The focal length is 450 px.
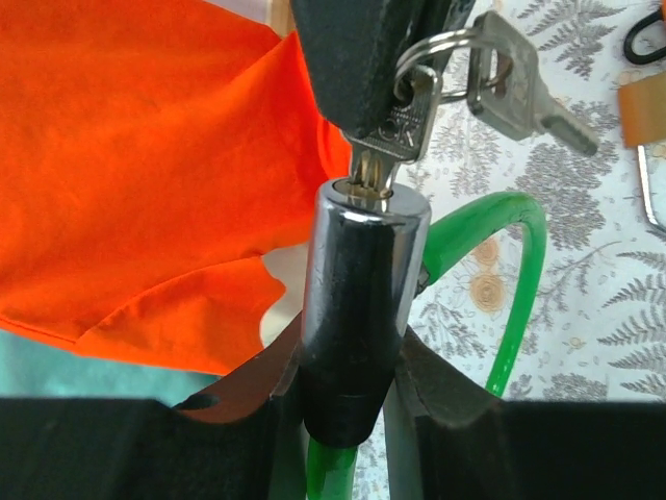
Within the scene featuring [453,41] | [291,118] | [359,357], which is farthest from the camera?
[291,118]

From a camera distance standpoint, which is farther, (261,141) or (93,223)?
(261,141)

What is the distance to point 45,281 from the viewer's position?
323 millimetres

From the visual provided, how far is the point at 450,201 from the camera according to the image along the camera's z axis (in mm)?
459

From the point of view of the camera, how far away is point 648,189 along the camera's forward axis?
0.315 m

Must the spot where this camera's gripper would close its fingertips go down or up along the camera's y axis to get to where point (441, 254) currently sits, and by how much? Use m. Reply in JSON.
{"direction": "up", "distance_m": 0.019}

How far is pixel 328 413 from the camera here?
97mm

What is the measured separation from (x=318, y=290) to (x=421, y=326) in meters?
0.439

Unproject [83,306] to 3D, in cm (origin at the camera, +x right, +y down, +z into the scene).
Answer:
(-17.9, 4.1, 33.0)

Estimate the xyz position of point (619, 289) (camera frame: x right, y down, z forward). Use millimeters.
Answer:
(225, 31, 337)

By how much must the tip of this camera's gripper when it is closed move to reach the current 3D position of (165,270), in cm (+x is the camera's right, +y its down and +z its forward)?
(-14.4, -0.3, 22.9)

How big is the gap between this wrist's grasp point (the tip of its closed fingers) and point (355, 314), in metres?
0.066

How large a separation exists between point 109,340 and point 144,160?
6.30 inches

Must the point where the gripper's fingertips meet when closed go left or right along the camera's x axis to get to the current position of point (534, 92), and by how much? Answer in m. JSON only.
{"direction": "right", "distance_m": 0.029}

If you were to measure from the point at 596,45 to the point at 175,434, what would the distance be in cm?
41.0

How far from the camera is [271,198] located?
48.2 cm

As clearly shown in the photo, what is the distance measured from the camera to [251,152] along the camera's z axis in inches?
18.77

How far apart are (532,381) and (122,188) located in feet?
1.307

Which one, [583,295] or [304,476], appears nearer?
[304,476]

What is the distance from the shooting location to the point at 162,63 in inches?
18.59

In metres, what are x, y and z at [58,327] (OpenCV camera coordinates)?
(-0.187, 0.053, 0.313)

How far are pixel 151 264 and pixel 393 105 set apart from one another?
34.3cm

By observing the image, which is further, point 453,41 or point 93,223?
point 93,223

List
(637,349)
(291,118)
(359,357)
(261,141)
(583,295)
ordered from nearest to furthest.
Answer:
(359,357) < (637,349) < (583,295) < (261,141) < (291,118)

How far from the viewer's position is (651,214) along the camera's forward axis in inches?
12.38

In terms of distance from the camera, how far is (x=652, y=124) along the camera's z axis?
0.297 meters

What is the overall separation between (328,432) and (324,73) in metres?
0.075
